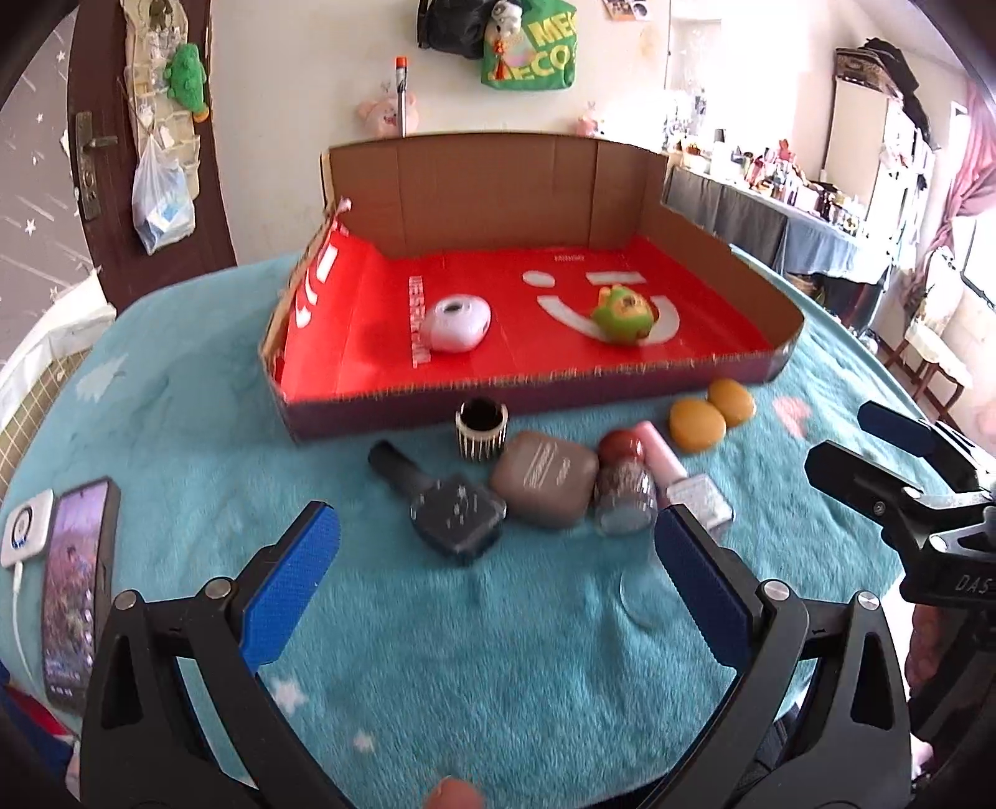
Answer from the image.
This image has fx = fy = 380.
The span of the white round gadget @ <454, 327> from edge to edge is 48mm.
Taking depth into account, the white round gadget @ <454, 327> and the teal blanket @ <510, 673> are 208mm apart.
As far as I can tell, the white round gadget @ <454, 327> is 257mm from the camera.
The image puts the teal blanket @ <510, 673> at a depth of 125mm.
